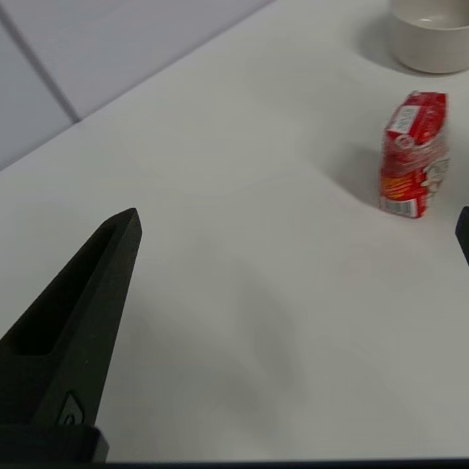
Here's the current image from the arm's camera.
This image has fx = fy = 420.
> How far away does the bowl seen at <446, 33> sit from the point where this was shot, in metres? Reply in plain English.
The range from the camera to the bowl seen at <446, 33> is 0.378 metres.
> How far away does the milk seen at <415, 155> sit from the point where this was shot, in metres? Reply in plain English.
The range from the camera to the milk seen at <415, 155> is 0.285 metres.
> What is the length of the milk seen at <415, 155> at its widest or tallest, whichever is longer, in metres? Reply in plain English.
At full length, the milk seen at <415, 155> measures close to 0.092 metres.
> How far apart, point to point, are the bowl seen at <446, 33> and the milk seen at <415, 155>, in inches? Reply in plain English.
The Euclidean distance from the bowl seen at <446, 33> to the milk seen at <415, 155> measures 6.7 inches.
